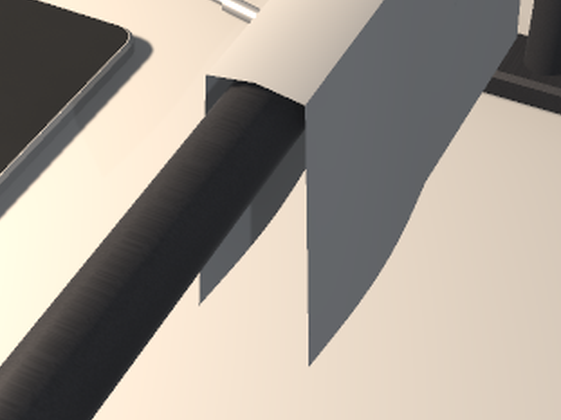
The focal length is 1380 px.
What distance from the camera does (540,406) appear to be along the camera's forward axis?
43.2 cm

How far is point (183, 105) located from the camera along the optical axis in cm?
53.5

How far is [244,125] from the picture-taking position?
0.254 metres

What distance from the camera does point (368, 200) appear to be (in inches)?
12.09

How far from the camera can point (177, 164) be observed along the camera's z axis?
246 millimetres

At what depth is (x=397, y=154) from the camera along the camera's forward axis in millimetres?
317

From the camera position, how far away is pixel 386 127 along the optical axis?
305 mm

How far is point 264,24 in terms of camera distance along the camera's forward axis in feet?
0.900
